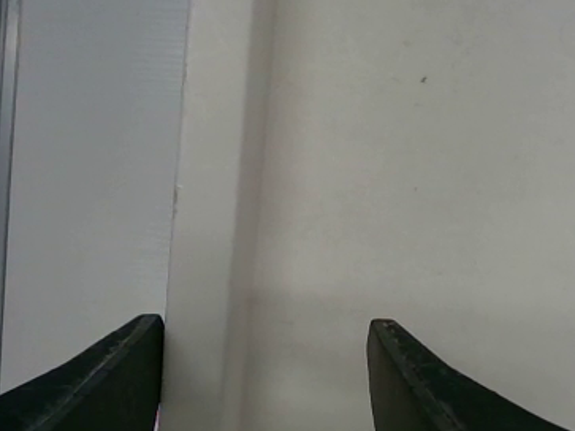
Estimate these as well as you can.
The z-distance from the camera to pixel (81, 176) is 42.1 centimetres.
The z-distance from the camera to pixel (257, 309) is 17.0 centimetres.
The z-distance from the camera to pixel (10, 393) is 9.4 centimetres.
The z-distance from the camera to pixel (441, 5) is 16.7 centimetres.
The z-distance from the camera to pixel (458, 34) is 16.7 centimetres.
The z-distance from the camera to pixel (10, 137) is 42.9 centimetres.
